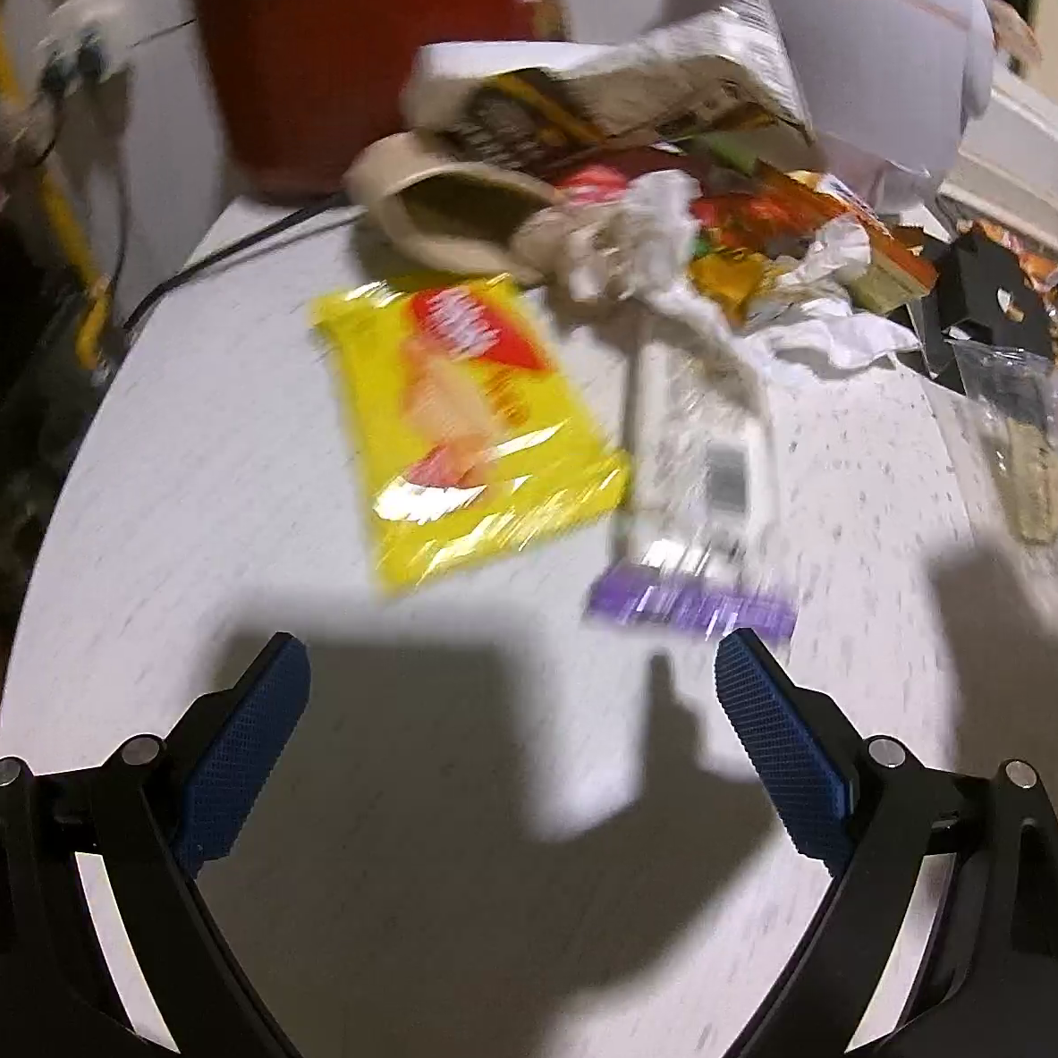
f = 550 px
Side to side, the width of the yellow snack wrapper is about 66 millimetres.
